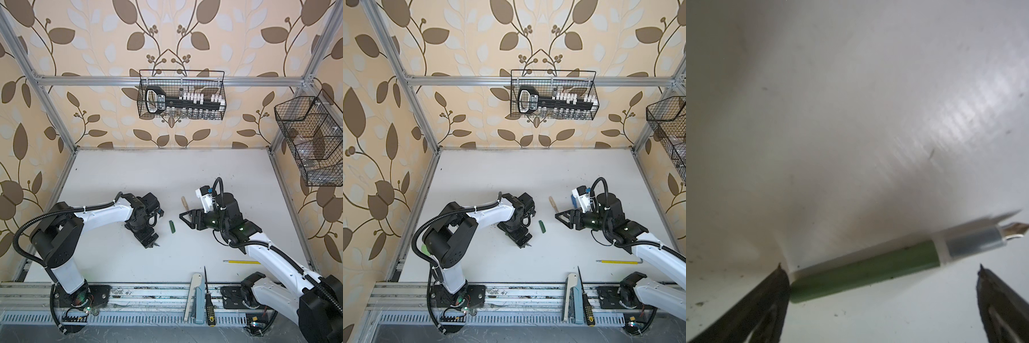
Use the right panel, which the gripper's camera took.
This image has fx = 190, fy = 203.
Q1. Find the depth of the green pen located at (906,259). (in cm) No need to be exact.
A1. About 9cm.

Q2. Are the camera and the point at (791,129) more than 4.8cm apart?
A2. Yes.

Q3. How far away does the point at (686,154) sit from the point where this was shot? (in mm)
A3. About 81mm.

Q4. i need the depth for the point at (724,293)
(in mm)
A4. About 118mm.

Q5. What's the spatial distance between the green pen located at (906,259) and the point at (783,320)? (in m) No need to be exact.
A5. About 0.06m.

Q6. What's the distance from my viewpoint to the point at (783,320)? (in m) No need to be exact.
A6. About 0.10m.

